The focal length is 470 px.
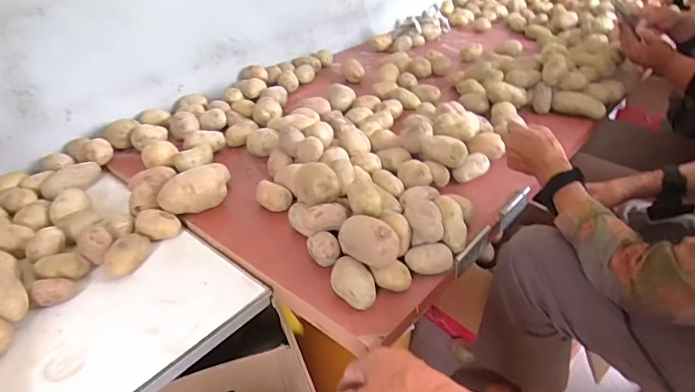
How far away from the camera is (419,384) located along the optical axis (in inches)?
15.13

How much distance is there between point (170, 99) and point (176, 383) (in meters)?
0.632

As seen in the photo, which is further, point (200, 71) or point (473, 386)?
point (200, 71)

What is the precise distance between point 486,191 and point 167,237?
55.3 centimetres

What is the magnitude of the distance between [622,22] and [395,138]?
24.04 inches

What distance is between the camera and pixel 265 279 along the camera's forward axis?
2.307 ft

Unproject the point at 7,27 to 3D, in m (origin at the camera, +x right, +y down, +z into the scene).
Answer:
(-0.587, -0.291, 0.819)

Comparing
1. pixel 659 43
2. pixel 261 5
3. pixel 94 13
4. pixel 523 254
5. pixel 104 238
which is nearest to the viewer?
pixel 523 254

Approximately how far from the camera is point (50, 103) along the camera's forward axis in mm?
904

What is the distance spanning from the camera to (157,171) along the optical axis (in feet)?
2.776

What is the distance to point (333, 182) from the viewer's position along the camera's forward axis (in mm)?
741

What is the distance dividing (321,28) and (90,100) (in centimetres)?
68.4

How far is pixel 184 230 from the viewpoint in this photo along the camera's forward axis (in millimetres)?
792

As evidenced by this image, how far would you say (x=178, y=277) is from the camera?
0.713 m

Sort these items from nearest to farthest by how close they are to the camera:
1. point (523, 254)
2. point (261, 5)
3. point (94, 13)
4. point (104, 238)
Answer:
1. point (523, 254)
2. point (104, 238)
3. point (94, 13)
4. point (261, 5)

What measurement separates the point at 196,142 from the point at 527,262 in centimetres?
63.4

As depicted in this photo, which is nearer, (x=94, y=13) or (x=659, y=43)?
(x=94, y=13)

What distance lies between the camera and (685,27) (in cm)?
107.8

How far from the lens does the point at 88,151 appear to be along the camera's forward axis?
0.920 meters

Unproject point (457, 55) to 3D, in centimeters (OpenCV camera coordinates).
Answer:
(32.7, -41.6, 140.9)

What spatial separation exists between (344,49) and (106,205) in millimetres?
865

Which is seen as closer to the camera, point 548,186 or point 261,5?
point 548,186

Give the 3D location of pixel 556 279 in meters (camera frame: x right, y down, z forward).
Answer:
(0.276, 0.110, 0.627)
